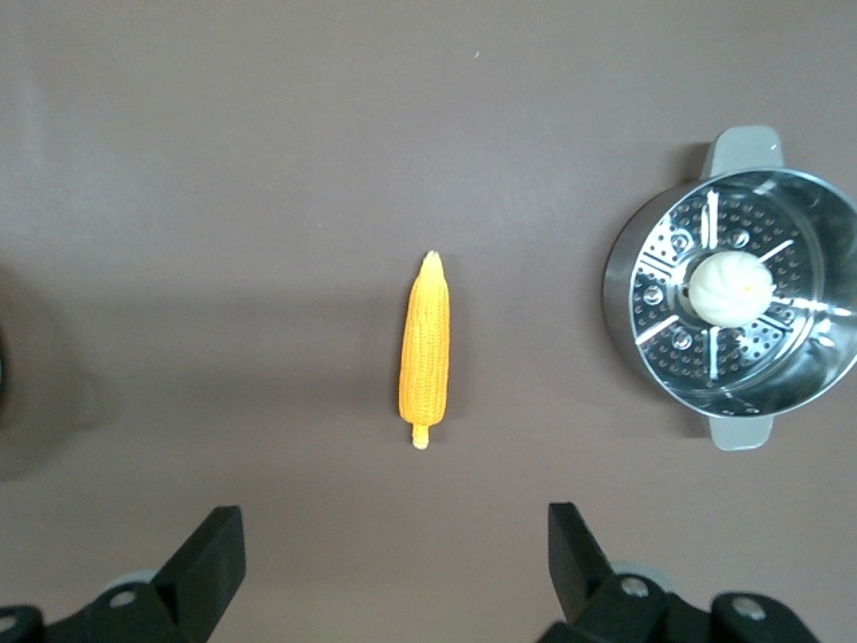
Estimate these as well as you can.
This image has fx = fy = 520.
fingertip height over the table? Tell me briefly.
I'd estimate 40.4 cm.
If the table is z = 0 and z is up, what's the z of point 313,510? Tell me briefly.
Its height is 0.0 cm.
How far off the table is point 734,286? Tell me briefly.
Its height is 4.5 cm.
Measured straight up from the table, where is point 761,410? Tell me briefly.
Its height is 5.9 cm.
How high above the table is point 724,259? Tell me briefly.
Its height is 3.0 cm.
